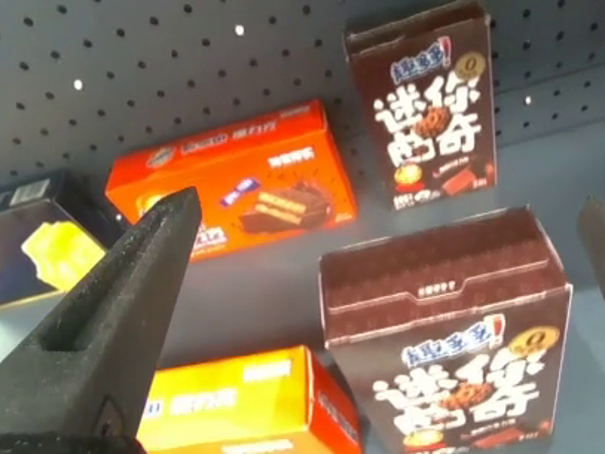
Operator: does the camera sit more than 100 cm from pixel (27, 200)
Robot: no
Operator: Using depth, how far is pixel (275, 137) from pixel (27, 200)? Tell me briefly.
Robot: approx 20.2 cm
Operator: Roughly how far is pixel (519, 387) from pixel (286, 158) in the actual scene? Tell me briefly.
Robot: Somewhere around 22.8 cm.
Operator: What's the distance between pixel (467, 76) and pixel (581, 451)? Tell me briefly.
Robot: 24.0 cm
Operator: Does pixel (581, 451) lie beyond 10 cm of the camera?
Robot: yes
